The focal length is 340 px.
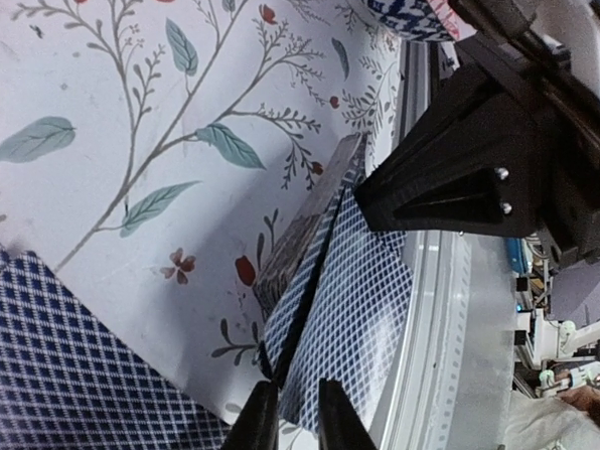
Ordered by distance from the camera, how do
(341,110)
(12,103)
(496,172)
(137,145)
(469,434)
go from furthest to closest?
(469,434) > (341,110) > (496,172) > (137,145) > (12,103)

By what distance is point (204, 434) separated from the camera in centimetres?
8.9

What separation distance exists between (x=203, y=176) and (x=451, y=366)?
0.835ft

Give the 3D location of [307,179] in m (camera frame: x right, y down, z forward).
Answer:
(0.003, -0.019, 0.146)

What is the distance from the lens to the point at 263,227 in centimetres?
12.4

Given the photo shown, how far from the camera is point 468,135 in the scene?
0.10 meters

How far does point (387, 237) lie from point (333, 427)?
10.0 centimetres

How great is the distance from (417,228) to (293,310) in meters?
0.07

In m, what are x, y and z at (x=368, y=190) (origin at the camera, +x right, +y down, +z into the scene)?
(0.028, -0.014, 0.138)

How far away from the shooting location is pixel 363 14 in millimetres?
218

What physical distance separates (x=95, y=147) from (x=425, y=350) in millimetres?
224

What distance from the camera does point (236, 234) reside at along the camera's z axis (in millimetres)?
115

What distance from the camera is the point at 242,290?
11.4cm

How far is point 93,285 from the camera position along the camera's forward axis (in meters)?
0.08

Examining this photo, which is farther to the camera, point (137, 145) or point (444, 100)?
point (444, 100)

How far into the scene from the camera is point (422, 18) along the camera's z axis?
6.69 inches

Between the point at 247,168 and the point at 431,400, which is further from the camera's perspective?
the point at 431,400

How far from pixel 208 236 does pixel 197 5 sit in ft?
0.29

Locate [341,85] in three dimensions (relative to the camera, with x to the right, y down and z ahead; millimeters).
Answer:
(23, -77, 178)

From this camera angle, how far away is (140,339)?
85 mm

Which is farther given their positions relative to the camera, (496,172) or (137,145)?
(496,172)

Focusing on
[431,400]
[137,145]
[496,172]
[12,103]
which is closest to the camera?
[12,103]

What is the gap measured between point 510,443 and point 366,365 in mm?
851
